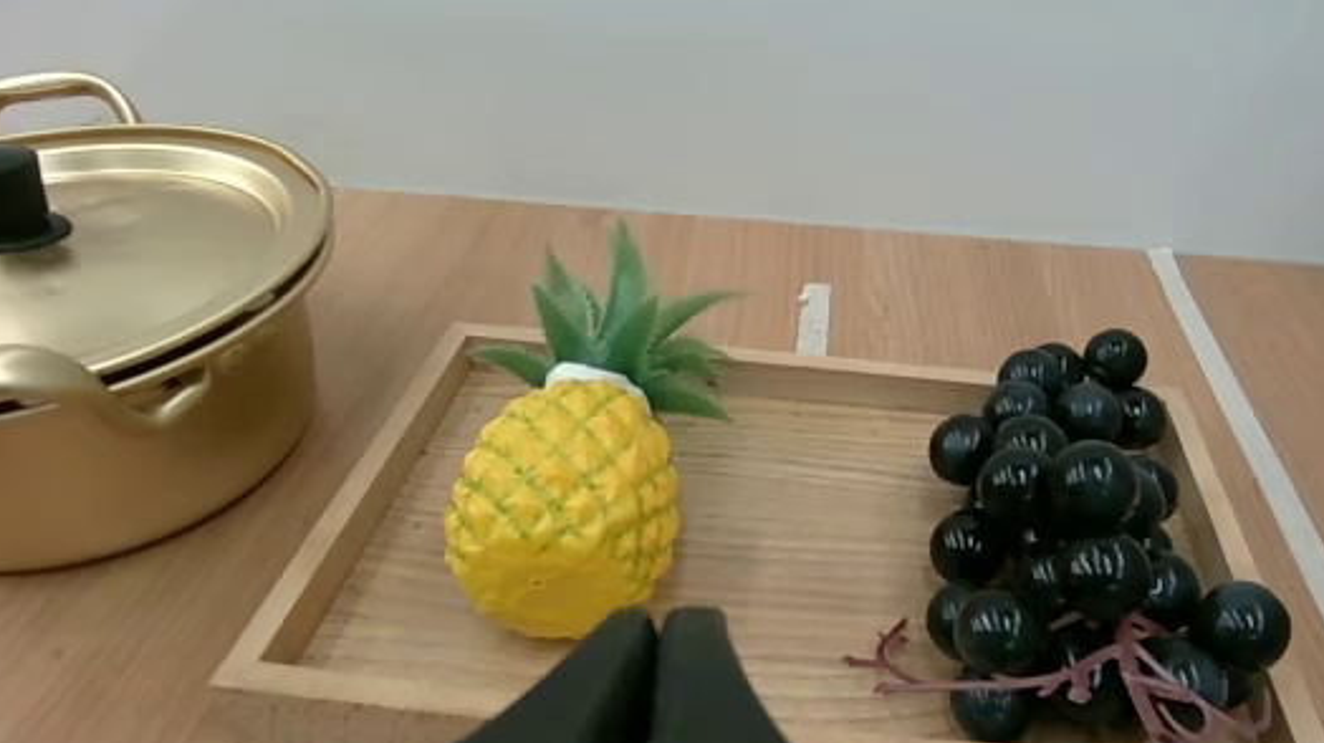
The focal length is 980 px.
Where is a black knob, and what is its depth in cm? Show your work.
Location: (1, 180)
Edge pixels: (15, 147), (15, 251)
Apparent span = 251 − 147 = 104 px
Actual span ≈ 2.9 cm
Distance from the camera = focal length × actual span ÷ apparent span = 980 × 2.9 ÷ 104 = 27.3 cm
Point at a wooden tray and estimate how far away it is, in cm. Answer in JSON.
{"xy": [367, 660], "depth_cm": 25.3}
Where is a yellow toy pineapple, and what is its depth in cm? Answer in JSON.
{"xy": [562, 514], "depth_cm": 22.8}
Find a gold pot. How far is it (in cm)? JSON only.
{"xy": [137, 339], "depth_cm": 25.1}
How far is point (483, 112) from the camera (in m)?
0.469
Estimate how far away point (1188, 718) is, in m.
0.214
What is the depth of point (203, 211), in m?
0.316
